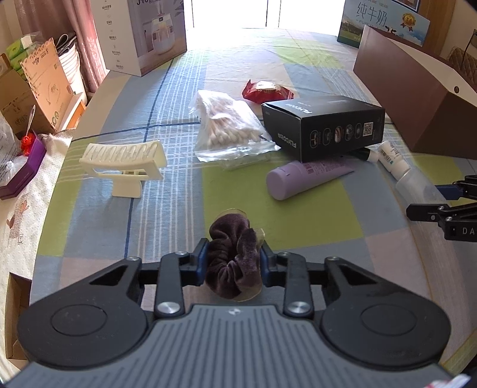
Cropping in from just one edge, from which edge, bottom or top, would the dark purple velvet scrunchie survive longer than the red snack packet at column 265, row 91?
Top.
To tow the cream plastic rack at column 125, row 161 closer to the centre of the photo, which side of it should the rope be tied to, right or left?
Right.
